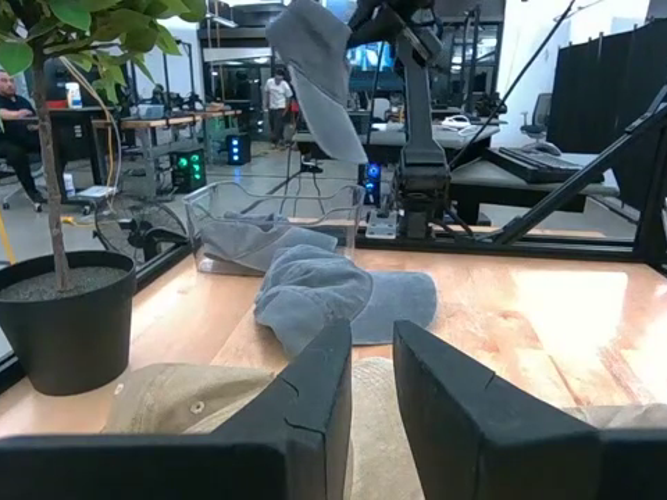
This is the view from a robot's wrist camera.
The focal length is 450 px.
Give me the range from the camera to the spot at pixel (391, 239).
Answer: 75.8 cm
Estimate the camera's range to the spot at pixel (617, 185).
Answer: 78.4 cm
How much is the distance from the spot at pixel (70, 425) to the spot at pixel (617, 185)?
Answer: 86.2 cm
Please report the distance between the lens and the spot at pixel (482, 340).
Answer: 47.4 cm
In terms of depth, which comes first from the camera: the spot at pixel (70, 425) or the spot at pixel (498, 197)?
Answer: the spot at pixel (70, 425)
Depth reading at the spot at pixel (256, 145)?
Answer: 451.9 cm
